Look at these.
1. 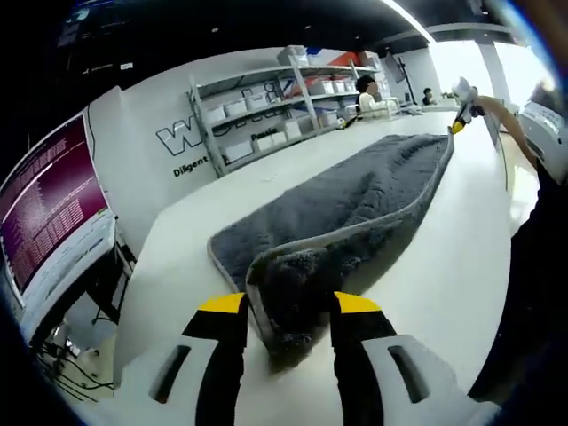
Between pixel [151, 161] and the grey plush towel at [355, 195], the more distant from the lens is pixel [151, 161].
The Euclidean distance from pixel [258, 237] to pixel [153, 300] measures 20.1 centimeters.
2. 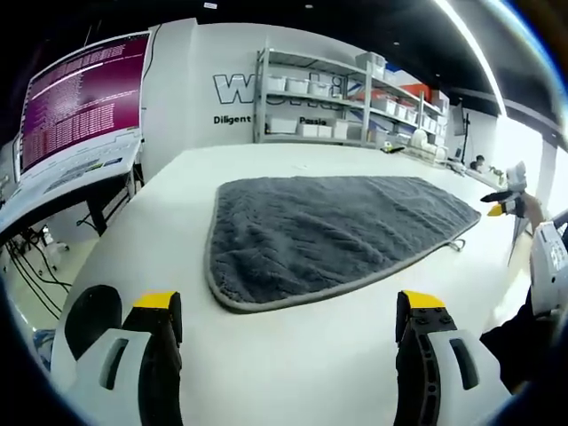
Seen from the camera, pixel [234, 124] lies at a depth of 240.9 centimeters.
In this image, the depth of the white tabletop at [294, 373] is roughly 9.5 centimeters.
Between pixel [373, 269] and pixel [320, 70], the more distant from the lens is pixel [320, 70].
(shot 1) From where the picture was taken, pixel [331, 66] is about 260.0 centimeters away.
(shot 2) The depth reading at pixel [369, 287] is 17.1 centimeters.
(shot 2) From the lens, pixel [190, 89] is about 190.2 centimeters away.
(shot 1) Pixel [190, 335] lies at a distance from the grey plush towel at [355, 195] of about 27.1 centimeters.
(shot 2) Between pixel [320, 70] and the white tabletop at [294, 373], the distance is 334.8 centimeters.
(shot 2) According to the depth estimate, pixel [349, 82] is 260.9 centimeters from the camera.
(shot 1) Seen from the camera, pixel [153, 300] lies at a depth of 21.2 centimeters.
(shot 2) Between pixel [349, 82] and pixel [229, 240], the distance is 353.8 centimeters.
